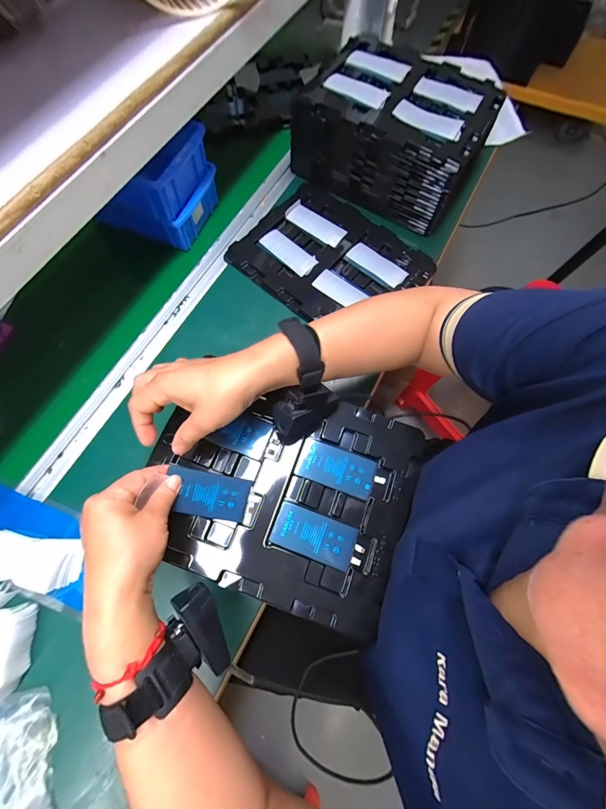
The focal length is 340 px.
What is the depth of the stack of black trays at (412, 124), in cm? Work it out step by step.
Edges: (296, 96), (468, 176)
Actual span ≈ 32.1 cm
Span in pixels = √((468 − 296)² + (176 − 96)²) = 190 px
Depth = focal length × actual span ÷ span in pixels = 340 × 32.1 ÷ 190 = 57.4 cm
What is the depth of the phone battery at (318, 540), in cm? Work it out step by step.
Edges: (274, 521), (353, 549)
Actual span ≈ 8.6 cm
Span in pixels = √((353 − 274)² + (549 − 521)²) = 84 px
Depth = focal length × actual span ÷ span in pixels = 340 × 8.6 ÷ 84 = 34.8 cm
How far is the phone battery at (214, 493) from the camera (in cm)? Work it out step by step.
Edges: (167, 473), (250, 491)
Actual span ≈ 8.7 cm
Span in pixels = √((250 − 167)² + (491 − 473)²) = 85 px
Depth = focal length × actual span ÷ span in pixels = 340 × 8.7 ÷ 85 = 34.8 cm
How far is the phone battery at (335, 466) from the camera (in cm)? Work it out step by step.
Edges: (300, 455), (373, 482)
Actual span ≈ 8.5 cm
Span in pixels = √((373 − 300)² + (482 − 455)²) = 78 px
Depth = focal length × actual span ÷ span in pixels = 340 × 8.5 ÷ 78 = 37.1 cm
